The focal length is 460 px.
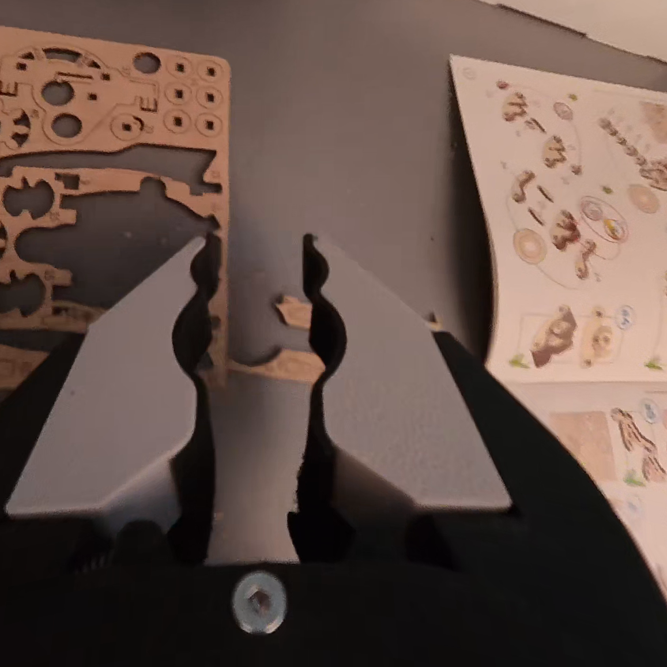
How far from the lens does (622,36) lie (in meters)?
0.242

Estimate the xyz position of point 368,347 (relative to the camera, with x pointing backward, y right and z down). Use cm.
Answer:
(-9.3, 0.6, 0.2)

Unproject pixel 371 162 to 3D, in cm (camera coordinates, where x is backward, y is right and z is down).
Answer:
(-19.3, 1.5, -7.4)

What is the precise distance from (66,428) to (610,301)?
0.207m

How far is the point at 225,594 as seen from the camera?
0.054 meters

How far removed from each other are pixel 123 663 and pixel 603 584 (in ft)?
0.180

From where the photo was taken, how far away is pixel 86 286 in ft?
0.485

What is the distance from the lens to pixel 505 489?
73 mm

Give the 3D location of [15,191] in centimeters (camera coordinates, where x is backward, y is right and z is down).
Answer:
(-14.1, -11.0, -4.9)

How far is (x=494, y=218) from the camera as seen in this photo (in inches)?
7.67

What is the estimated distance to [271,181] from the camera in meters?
0.176

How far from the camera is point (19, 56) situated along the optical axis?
14.4 centimetres

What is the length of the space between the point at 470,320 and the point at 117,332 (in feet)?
0.488

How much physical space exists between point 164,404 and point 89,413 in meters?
0.012

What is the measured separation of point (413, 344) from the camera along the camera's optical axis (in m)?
0.095

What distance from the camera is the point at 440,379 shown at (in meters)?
0.088
